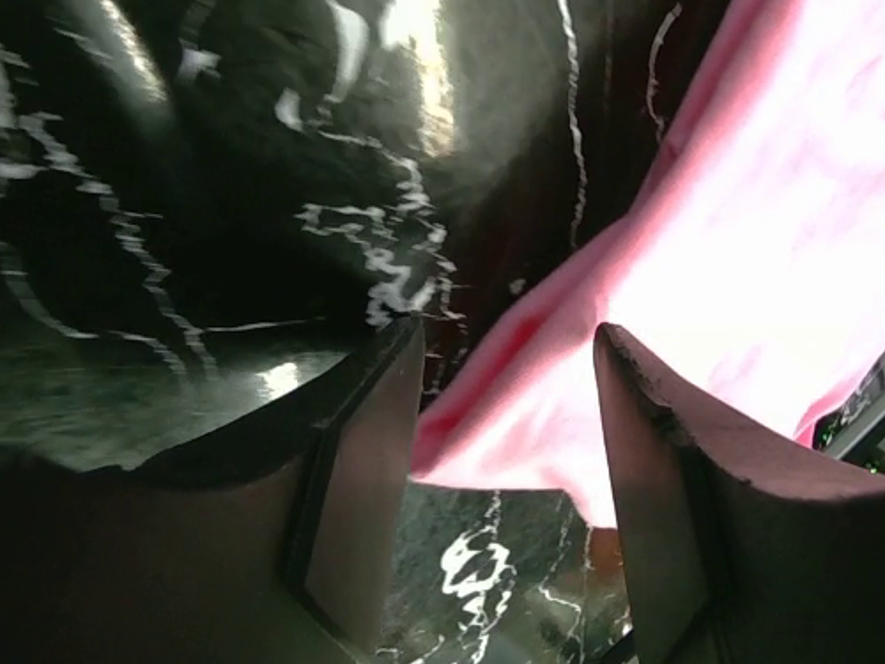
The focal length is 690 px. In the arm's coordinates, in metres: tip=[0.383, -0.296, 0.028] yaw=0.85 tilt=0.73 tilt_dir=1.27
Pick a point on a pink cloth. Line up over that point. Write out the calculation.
Pink cloth: at (882, 96)
Spot straight below the gripper: (462, 304)
Error right in the image: about 0.116 m
Error up in the image: about 0.033 m
Image right, in the arm's axes = (cos(yaw), sin(yaw)) = (cos(0.85), sin(0.85)) = (0.660, 0.751)
Image up, in the arm's axes = (-sin(yaw), cos(yaw)) = (-0.751, 0.660)
Move = error right * image right + error up * image up = 0.116 * (0.660, 0.751) + 0.033 * (-0.751, 0.660) = (0.052, 0.109) m
Goal = tip + move = (0.383, -0.296) + (0.052, 0.109) = (0.435, -0.187) m
Length of the move = sqrt(0.052^2 + 0.109^2) = 0.121 m
Lined up before the move (within 0.02 m)? 0.121 >= 0.02, so no
